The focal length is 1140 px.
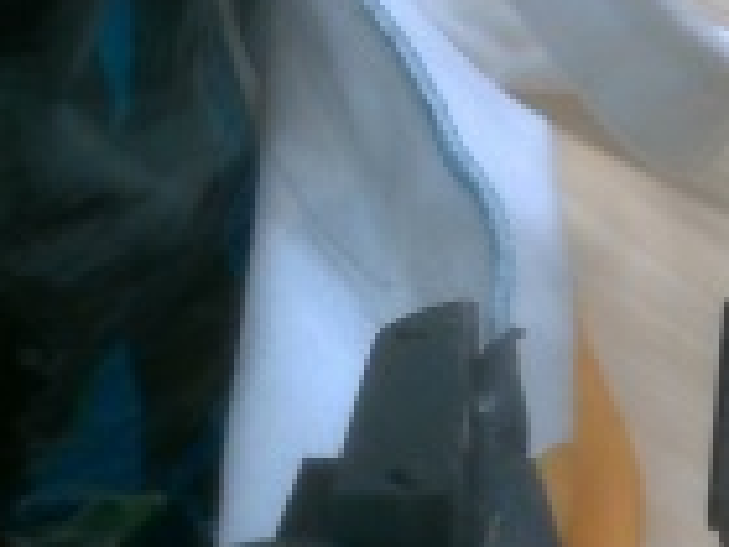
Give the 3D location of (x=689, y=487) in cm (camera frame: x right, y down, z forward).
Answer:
(6.4, 4.2, 21.5)

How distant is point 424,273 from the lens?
136 mm

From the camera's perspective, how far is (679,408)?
0.224 meters

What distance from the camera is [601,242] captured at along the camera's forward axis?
24.9cm

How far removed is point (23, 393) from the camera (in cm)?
14.0

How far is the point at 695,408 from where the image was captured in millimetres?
224

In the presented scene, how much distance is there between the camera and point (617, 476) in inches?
8.25

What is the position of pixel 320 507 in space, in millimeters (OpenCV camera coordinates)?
(-3, 16, 79)

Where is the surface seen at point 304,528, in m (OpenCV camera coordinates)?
(-0.004, 0.018, 0.078)

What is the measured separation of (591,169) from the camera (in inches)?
10.18

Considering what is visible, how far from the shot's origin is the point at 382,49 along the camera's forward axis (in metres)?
0.121

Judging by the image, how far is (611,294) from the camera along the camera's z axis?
24.1 centimetres
